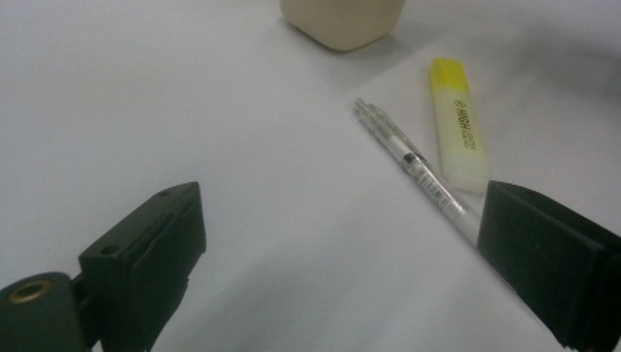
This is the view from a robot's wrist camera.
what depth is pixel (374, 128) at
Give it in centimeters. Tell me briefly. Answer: The camera is 19.4 cm from pixel (374, 128).
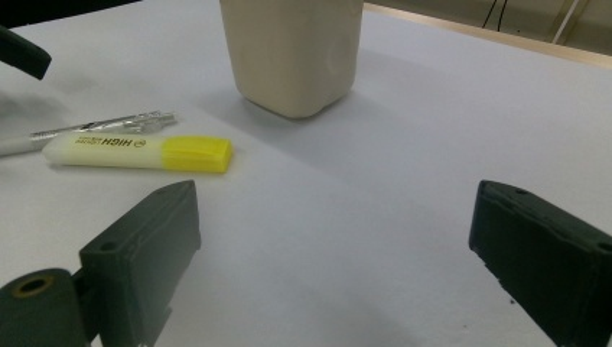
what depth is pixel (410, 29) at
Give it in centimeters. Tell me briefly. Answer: The camera is 37.2 cm from pixel (410, 29).
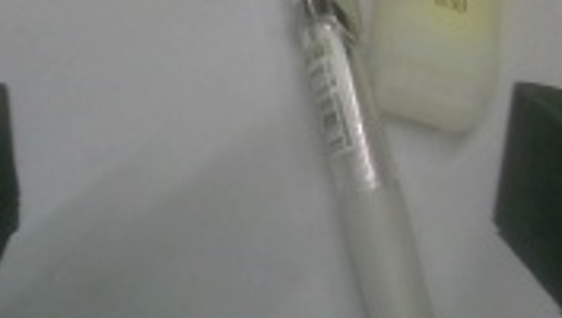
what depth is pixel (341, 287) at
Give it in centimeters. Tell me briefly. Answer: The camera is 13.2 cm from pixel (341, 287).
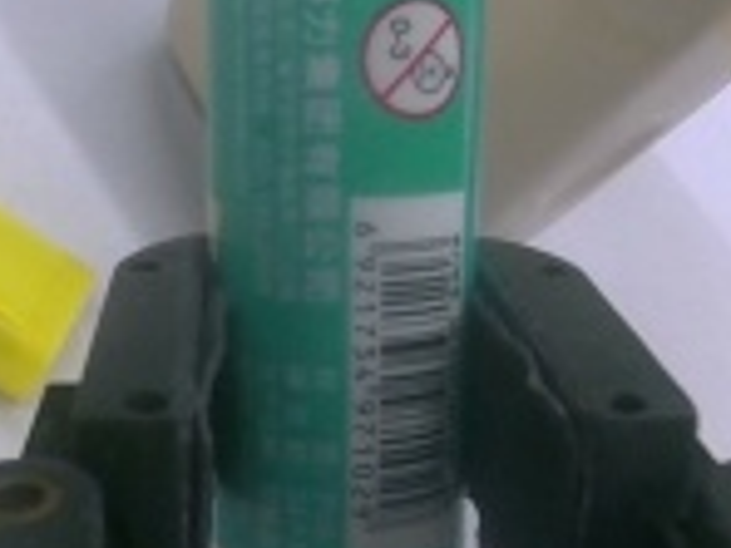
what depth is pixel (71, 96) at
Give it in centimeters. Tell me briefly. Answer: The camera is 19.9 cm from pixel (71, 96).
